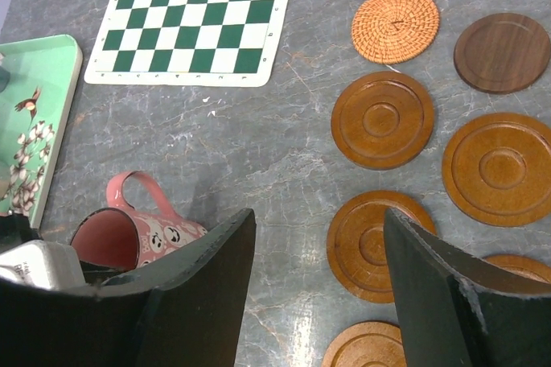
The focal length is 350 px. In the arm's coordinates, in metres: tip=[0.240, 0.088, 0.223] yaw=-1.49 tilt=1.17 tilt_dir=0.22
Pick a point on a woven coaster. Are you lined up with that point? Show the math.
Woven coaster: pixel (396, 20)
Spot straight below the gripper: (388, 246)
Gap right in the picture ~ 0.022 m
Gap up in the picture ~ 0.253 m
Picture right, in the arm's axes = (cos(yaw), sin(yaw)) = (cos(-1.49), sin(-1.49)) = (0.081, -0.997)
Picture up, in the arm's axes = (-sin(yaw), cos(yaw)) = (0.997, 0.081)
Move = gap right * picture right + gap up * picture up = 0.022 * (0.081, -0.997) + 0.253 * (0.997, 0.081) = (0.254, -0.001) m
New position = tip + move = (0.240, 0.088) + (0.254, -0.001) = (0.494, 0.087) m
Length of the move = sqrt(0.254**2 + (-0.001)**2) = 0.254 m
Lined up (within 0.02 m)? 0.254 >= 0.02, so no
